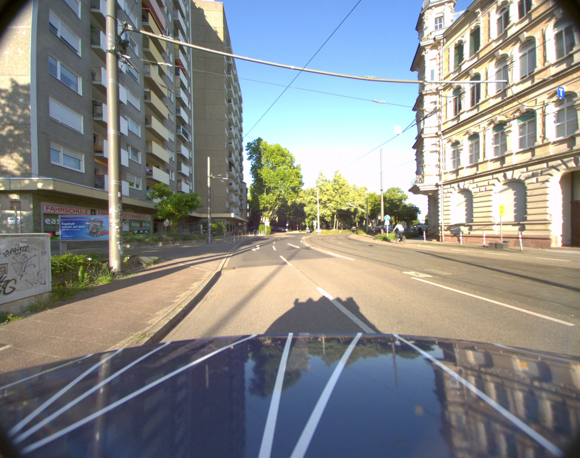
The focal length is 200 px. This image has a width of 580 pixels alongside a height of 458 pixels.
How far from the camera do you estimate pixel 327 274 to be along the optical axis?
726 centimetres

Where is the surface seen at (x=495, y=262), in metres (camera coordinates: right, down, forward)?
(9.05, 1.36, 9.01)

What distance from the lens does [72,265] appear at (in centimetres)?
536

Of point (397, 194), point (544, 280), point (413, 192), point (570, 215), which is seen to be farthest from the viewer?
point (397, 194)

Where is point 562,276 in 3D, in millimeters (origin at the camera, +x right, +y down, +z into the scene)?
(8456, 1413, 6337)

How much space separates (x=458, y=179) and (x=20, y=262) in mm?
21910

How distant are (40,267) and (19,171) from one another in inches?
535

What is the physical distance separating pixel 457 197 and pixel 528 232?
5084 mm

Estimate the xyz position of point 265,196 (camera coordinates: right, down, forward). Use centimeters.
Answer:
(-664, -905, 5278)

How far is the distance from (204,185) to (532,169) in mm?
38639

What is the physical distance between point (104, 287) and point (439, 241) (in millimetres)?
21298

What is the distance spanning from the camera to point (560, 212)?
1120 centimetres

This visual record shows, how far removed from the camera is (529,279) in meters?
6.04

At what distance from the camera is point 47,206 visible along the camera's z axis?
1229cm

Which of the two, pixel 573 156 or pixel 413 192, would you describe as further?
pixel 413 192

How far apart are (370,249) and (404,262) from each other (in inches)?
224

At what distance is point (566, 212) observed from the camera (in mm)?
11194

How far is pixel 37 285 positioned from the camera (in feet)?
12.3

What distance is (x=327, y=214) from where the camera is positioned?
51.3 meters

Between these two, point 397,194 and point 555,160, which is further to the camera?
point 397,194

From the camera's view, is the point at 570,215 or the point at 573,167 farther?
the point at 570,215

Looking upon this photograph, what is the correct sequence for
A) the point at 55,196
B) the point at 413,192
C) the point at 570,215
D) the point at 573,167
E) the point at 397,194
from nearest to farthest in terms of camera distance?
the point at 573,167 → the point at 570,215 → the point at 55,196 → the point at 413,192 → the point at 397,194

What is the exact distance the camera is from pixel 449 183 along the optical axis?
16371mm
